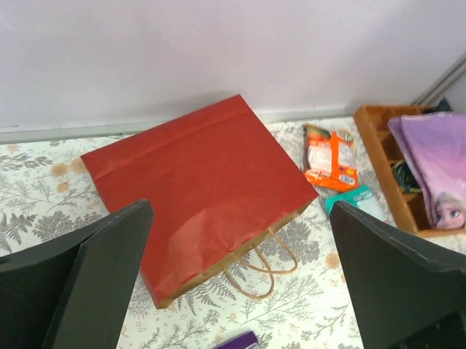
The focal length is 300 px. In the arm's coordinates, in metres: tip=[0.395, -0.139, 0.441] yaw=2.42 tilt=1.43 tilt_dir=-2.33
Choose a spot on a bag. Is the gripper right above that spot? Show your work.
Bag: pixel (219, 181)
Spot straight below the gripper: (185, 306)
Gap right in the image ≈ 0.030 m
Gap up in the image ≈ 0.175 m
Image right, in the arm's axes = (cos(yaw), sin(yaw)) = (cos(2.42), sin(2.42)) = (-0.751, 0.661)
Image up, in the arm's axes = (-sin(yaw), cos(yaw)) = (-0.661, -0.751)
Move = gap right · image right + gap up · image up = 0.030 · (-0.751, 0.661) + 0.175 · (-0.661, -0.751) = (-0.138, -0.112) m
Target = tip + move = (0.395, -0.139) + (-0.138, -0.112) = (0.257, -0.251) m
Length of the move = √((-0.138)² + (-0.112)²) = 0.178 m
Lined up (within 0.02 m)? 0.178 ≥ 0.02, so no
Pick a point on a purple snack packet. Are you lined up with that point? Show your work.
Purple snack packet: pixel (247, 337)
Spot straight below the gripper: (185, 306)
Gap right in the image ≈ 0.105 m
Gap up in the image ≈ -0.046 m
Image right, in the arm's axes = (cos(yaw), sin(yaw)) = (cos(2.42), sin(2.42)) = (-0.751, 0.661)
Image up, in the arm's axes = (-sin(yaw), cos(yaw)) = (-0.661, -0.751)
Move = gap right · image right + gap up · image up = 0.105 · (-0.751, 0.661) + (-0.046) · (-0.661, -0.751) = (-0.048, 0.104) m
Target = tip + move = (0.395, -0.139) + (-0.048, 0.104) = (0.347, -0.035) m
Length of the move = √((-0.048)² + 0.104²) = 0.115 m
Lined up (within 0.02 m)? 0.115 ≥ 0.02, so no
